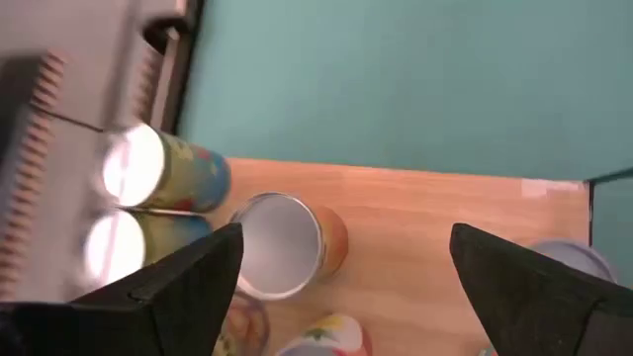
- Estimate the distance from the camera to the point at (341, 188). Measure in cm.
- 29cm
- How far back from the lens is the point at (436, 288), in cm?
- 26cm
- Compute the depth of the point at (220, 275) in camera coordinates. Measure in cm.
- 9cm
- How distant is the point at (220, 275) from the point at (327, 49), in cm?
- 33cm
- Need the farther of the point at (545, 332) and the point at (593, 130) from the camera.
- the point at (593, 130)
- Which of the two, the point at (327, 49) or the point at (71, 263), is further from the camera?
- the point at (327, 49)
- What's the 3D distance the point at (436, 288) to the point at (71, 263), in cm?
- 28cm
